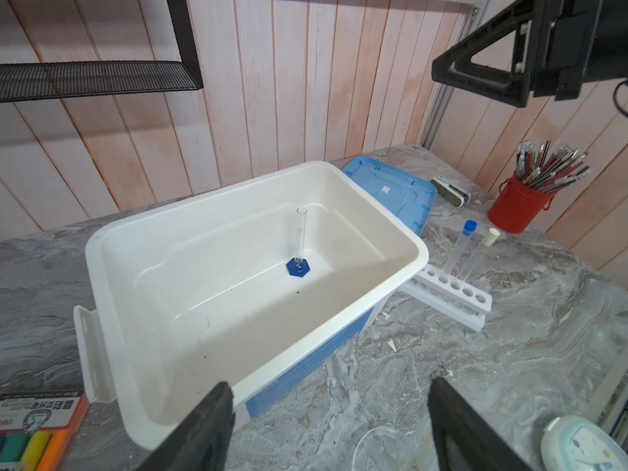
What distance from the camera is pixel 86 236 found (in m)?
0.515

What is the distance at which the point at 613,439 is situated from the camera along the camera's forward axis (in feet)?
1.129

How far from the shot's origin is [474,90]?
210mm

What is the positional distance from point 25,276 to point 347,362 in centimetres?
53.1

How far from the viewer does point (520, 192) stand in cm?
57.1

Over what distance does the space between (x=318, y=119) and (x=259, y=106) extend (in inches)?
6.19

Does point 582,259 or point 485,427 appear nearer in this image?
point 485,427

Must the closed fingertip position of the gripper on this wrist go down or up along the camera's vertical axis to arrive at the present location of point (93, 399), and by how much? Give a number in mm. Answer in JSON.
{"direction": "down", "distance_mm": 65}

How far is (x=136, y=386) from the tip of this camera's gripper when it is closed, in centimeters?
18.0

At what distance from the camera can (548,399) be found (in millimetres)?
374

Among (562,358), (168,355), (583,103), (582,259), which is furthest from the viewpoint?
(582,259)

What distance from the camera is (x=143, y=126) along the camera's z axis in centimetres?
50.2

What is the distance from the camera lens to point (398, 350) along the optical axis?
40.9 centimetres

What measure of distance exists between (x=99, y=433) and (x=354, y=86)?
760mm

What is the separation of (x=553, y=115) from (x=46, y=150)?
1.042m

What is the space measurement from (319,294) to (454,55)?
36.0cm

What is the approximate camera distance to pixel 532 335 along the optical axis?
17.44 inches

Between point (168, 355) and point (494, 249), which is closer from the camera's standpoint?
point (168, 355)

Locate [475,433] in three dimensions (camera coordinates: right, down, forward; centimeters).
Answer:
(4.1, 4.7, 6.3)

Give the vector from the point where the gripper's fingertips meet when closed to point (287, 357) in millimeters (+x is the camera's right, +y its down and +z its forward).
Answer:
(-27, 44, 131)

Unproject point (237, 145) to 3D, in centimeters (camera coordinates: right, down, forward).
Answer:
(-16.9, -18.7, 60.9)

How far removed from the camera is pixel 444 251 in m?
0.566

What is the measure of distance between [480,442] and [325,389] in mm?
343

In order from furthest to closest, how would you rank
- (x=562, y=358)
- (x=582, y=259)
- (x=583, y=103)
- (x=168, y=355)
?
(x=582, y=259) > (x=583, y=103) > (x=562, y=358) > (x=168, y=355)

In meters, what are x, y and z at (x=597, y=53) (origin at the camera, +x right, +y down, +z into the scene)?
(0.196, -0.117, 0.173)

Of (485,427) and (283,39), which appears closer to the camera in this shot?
(485,427)

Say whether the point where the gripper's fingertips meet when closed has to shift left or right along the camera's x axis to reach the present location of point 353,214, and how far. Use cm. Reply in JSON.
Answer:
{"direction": "right", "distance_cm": 5.7}
